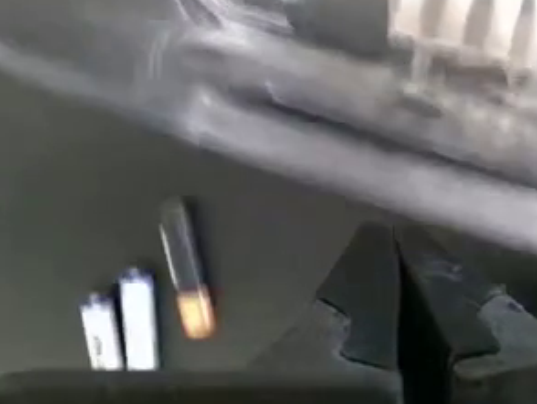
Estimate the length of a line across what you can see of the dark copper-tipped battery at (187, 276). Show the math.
True size ≈ 4.6 cm
Endpoints: (169, 201), (202, 336)
Apparent size = √((202 − 169)² + (336 − 201)²) = 139 px
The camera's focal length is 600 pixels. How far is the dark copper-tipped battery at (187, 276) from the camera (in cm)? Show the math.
Depth = focal length × true size / apparent size = 600 × 4.6 / 139 = 19.9 cm
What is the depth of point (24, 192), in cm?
19.5
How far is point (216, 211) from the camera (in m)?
0.195
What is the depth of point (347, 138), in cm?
19.1
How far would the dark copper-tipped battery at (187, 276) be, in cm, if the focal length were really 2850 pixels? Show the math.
Depth = focal length × true size / apparent size = 2850 × 4.6 / 139 = 94.3 cm
